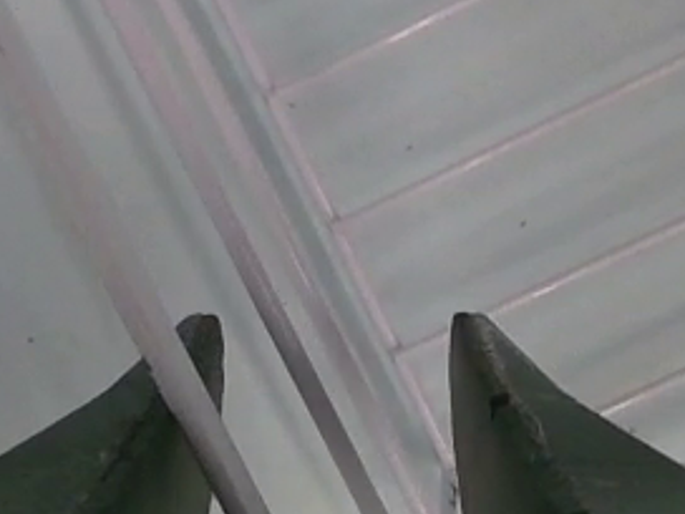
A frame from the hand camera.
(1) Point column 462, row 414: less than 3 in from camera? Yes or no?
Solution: no
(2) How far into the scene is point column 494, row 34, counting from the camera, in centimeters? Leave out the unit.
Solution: 20.4
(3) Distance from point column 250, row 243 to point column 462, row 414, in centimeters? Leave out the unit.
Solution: 8.8
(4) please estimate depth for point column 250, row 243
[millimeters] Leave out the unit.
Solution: 211
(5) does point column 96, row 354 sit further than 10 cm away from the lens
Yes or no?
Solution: yes
